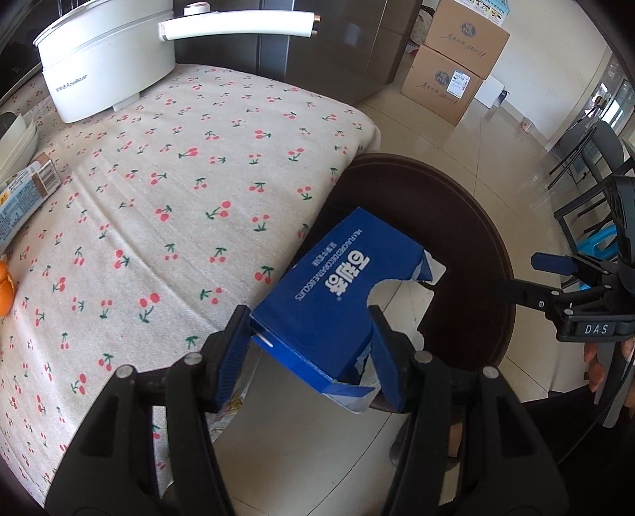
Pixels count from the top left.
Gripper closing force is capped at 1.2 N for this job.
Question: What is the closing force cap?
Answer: 1.2 N

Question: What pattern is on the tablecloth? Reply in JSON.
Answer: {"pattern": "cherries"}

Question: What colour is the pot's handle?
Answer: The pot's handle is white.

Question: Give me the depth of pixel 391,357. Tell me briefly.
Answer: The distance from the camera to pixel 391,357 is 7.4 cm.

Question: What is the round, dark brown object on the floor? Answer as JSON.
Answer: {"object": "trash bin"}

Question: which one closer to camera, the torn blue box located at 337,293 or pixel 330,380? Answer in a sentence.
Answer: Comparing how far the torn blue box located at 337,293 and pixel 330,380 are from the camera, the nearer is pixel 330,380.

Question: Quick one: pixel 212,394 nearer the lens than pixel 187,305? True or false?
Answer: true

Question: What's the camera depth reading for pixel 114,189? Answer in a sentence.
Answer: In this image, the depth of pixel 114,189 is roughly 15.2 cm.

